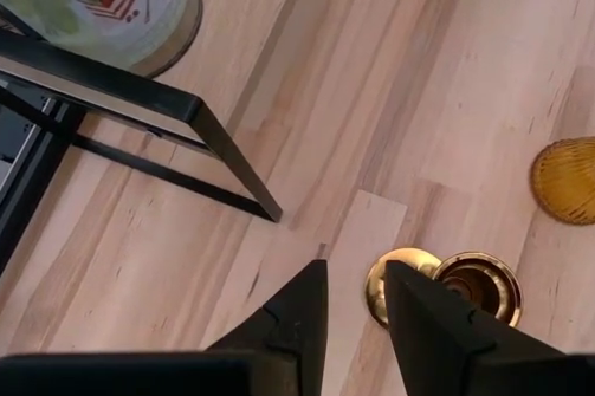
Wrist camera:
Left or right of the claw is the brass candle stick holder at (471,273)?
Right

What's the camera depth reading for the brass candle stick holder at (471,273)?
About 14.1 cm

